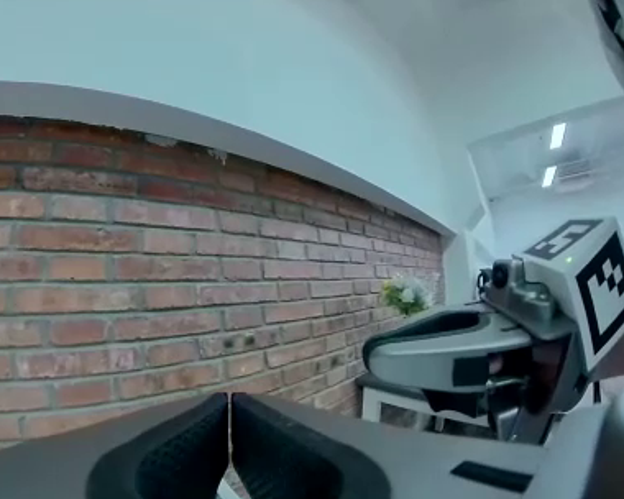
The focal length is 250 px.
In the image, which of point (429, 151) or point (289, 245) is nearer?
point (289, 245)

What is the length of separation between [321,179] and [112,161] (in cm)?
64.2

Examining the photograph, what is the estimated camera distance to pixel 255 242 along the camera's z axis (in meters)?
0.668

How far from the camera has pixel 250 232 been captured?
66.3 centimetres

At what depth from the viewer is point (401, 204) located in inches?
48.03

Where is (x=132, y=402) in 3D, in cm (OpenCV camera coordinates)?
(-34.6, 31.7, 35.3)

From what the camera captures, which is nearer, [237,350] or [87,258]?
[87,258]

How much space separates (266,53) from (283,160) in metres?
0.324

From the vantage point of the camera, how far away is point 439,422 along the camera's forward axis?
1.570 meters

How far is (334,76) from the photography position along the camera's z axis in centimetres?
89.0

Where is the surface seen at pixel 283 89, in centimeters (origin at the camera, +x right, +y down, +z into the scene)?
(-5.6, -45.2, 65.2)

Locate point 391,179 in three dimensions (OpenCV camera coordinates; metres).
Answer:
(0.344, -0.294, 1.090)

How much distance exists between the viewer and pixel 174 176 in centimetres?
52.2

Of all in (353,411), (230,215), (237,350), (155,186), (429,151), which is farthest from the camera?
(429,151)

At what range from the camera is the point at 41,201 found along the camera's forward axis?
0.291 m

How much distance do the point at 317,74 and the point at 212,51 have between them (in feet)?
1.375

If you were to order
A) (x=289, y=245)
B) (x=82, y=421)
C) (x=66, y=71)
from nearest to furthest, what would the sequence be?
(x=66, y=71)
(x=82, y=421)
(x=289, y=245)

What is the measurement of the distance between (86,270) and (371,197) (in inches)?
41.35

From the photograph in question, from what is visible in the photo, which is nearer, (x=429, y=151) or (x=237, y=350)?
(x=237, y=350)

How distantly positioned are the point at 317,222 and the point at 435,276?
479mm

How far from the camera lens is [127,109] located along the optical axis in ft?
1.189

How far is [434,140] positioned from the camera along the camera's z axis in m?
1.954

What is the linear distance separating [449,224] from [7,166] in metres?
2.248
